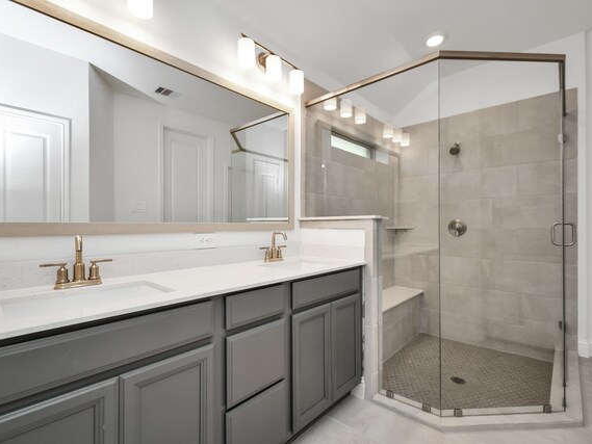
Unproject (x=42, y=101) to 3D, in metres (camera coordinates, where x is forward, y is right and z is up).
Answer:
(1.04, -0.95, 0.45)

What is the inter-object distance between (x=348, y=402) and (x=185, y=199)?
5.05ft

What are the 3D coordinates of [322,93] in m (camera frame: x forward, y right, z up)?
(2.35, 0.22, 1.10)

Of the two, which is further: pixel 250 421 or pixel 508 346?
pixel 508 346

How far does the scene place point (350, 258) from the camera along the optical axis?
1835mm

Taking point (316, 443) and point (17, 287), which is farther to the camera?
point (316, 443)

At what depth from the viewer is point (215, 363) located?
1.01 m

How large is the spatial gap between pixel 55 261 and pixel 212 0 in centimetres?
164

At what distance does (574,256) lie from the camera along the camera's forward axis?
222 cm

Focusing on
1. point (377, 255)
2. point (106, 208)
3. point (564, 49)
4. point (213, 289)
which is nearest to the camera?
point (213, 289)

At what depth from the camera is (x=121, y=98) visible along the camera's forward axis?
125cm

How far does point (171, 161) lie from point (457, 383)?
6.91 feet

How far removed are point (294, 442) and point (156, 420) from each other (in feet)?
2.69

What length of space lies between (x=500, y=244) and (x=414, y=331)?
0.89 m

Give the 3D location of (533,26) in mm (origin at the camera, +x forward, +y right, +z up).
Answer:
(2143, 1834, 1513)

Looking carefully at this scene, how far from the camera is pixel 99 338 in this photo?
748 mm

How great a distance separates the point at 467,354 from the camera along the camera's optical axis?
1.87m

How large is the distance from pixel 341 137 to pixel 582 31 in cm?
206

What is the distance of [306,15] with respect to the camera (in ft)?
6.21

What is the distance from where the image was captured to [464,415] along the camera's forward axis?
1.54 metres

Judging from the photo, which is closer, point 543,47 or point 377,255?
point 377,255

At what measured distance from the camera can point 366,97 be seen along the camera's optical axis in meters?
2.19

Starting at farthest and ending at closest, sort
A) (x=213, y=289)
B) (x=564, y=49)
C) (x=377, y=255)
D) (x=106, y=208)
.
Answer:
1. (x=564, y=49)
2. (x=377, y=255)
3. (x=106, y=208)
4. (x=213, y=289)
